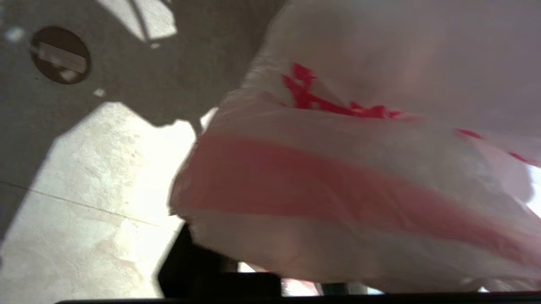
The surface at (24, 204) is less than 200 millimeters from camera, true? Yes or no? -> no
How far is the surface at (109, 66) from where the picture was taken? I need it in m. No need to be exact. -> 0.33 meters
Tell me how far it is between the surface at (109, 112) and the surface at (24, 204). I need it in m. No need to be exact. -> 0.19 meters
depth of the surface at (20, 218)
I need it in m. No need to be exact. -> 0.38 meters
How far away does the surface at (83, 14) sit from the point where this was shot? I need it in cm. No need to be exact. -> 31 centimeters
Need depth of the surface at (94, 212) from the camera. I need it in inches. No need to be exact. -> 15 inches
